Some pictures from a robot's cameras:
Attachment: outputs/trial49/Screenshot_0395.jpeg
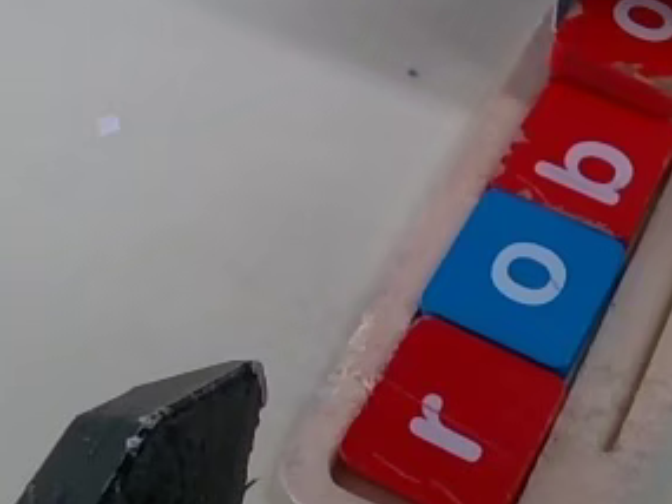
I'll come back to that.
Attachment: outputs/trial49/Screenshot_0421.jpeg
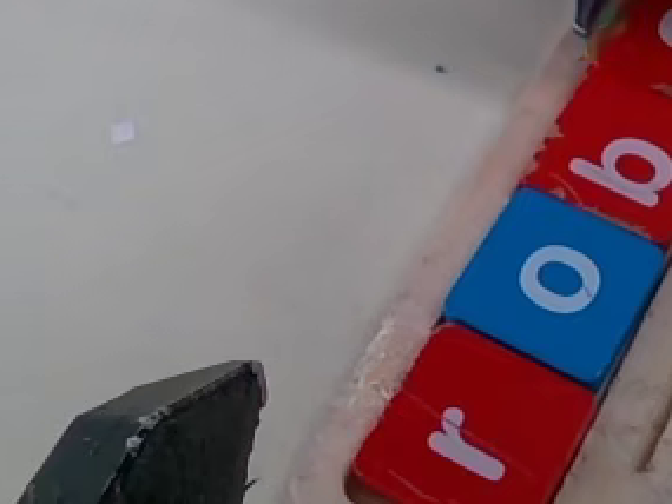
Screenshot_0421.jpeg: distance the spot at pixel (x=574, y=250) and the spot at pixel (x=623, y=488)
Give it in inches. Roughly 1.7 inches in a straight line.
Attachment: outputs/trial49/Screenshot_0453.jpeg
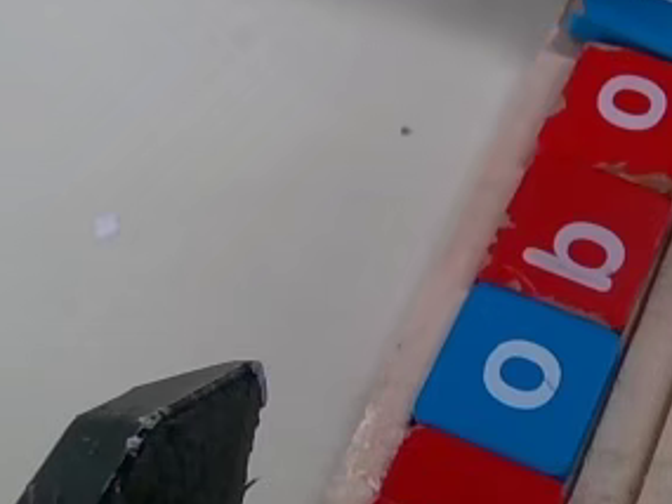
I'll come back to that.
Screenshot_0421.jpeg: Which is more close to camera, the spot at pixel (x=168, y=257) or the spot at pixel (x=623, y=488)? Pretty sure it's the spot at pixel (x=623, y=488).
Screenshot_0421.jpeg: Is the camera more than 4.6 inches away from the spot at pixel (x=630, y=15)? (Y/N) Y
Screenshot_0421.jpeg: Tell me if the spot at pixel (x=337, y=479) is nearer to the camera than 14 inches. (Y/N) Y
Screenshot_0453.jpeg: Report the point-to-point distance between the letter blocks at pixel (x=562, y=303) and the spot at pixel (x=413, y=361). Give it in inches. Somewhere around 1.2 inches.
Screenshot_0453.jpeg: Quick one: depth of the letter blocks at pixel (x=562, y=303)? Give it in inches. Roughly 6.9 inches from the viewpoint.
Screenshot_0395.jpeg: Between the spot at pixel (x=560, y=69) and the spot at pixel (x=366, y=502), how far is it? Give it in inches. Looks like 4.0 inches.
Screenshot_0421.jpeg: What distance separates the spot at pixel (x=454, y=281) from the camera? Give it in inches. Somewhere near 6.8 inches.
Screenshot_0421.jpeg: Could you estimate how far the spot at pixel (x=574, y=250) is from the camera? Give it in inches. I'd estimate 6.6 inches.
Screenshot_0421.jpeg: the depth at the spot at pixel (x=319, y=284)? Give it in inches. Estimated at 7.2 inches.
